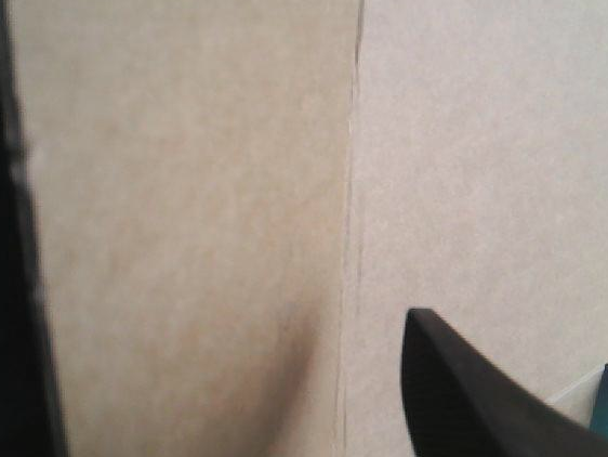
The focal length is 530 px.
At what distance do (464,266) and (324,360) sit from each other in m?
0.067

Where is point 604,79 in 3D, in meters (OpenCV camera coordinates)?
(0.115, -0.057, 0.206)

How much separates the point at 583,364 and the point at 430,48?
7.86 inches

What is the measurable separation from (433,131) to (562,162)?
0.246 ft

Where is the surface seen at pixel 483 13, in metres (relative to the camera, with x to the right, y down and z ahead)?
(0.053, -0.064, 0.158)

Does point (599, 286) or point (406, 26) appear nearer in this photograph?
point (406, 26)

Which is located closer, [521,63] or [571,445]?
[571,445]

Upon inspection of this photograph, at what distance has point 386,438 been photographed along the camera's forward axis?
19.4 cm

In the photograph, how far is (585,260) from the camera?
9.49 inches

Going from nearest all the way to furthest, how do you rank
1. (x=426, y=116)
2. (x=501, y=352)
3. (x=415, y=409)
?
(x=415, y=409), (x=426, y=116), (x=501, y=352)

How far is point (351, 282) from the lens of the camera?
160mm

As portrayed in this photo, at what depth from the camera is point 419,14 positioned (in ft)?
0.472

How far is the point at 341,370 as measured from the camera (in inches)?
6.65

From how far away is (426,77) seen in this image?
0.153 m

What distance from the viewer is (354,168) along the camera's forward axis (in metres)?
0.147

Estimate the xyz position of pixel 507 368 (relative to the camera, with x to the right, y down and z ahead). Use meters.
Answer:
(0.086, 0.059, 0.230)

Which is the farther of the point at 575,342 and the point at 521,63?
the point at 575,342

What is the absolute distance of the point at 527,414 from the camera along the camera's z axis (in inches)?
3.08

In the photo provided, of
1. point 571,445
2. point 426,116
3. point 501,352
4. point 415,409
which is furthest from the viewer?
point 501,352

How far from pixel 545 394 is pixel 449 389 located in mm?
197

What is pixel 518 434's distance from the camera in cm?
7.3

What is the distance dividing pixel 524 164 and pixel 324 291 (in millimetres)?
95
